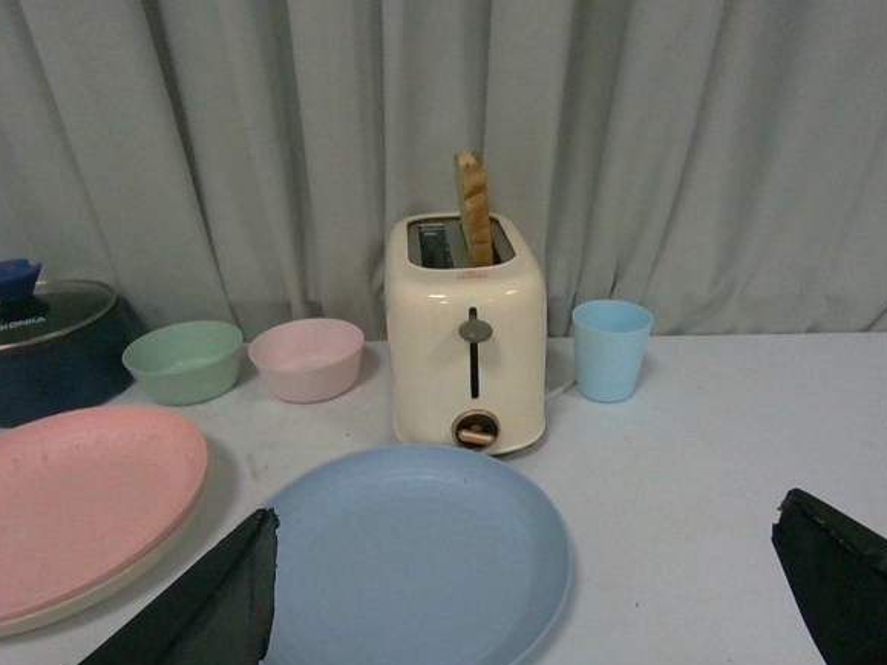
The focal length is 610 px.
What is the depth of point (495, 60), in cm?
54.0
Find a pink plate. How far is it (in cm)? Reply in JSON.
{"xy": [78, 497], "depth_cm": 49.6}
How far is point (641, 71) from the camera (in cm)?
54.9
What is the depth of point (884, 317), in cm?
71.2
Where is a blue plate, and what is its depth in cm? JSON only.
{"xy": [423, 578], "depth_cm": 41.2}
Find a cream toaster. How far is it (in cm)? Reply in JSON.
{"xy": [468, 325], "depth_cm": 44.3}
